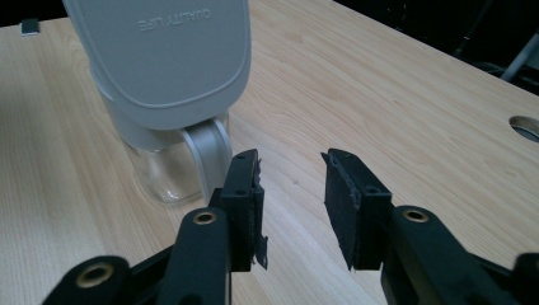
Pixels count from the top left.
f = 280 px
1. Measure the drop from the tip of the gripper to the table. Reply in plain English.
The fingertips are 10.9 centimeters off the table.
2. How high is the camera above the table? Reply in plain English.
The camera is 19.7 centimeters above the table.
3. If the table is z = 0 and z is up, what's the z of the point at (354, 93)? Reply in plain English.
Relative to the table, the height of the point at (354, 93) is 0.0 centimeters.
